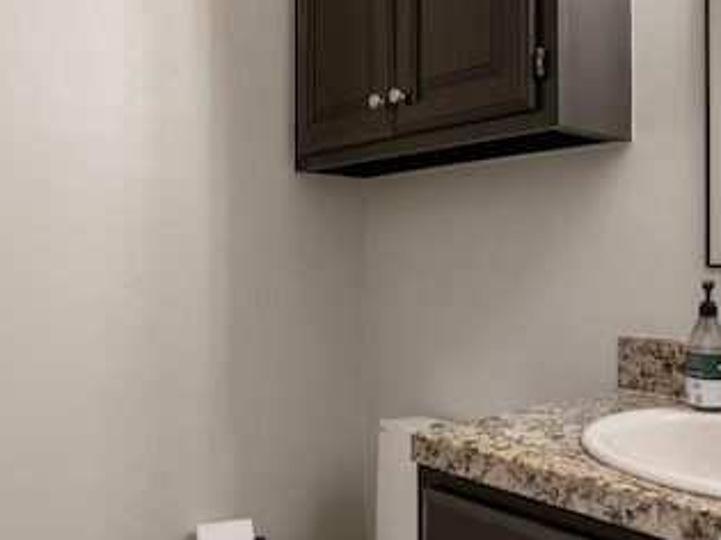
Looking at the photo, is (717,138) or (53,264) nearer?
(717,138)

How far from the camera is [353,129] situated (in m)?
1.64

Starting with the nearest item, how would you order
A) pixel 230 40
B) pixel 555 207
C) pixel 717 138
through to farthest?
1. pixel 717 138
2. pixel 555 207
3. pixel 230 40

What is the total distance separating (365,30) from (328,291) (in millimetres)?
716

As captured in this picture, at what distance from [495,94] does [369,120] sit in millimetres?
397

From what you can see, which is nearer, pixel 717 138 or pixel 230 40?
pixel 717 138

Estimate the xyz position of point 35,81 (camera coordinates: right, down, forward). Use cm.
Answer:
(-67, -39, 151)

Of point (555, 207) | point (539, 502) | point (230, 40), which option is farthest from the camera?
point (230, 40)

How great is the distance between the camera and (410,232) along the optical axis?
6.14ft

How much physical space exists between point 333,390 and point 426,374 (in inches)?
11.8

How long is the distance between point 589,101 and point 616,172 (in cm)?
20

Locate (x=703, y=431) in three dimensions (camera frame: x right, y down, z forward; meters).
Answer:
(0.54, 0.25, 1.06)

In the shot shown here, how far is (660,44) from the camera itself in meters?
1.29

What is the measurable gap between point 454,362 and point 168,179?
818 millimetres

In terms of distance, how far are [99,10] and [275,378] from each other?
3.16 feet

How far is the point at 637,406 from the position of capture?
1.18 meters

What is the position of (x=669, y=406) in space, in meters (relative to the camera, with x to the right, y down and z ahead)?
(0.53, 0.23, 1.16)

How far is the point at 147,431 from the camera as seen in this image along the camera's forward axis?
1.66 meters

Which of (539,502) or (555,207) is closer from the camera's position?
(539,502)

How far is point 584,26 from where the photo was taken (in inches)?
48.4

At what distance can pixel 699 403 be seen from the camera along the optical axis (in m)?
1.10

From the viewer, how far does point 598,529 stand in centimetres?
78

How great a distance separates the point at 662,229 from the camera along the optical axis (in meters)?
1.30
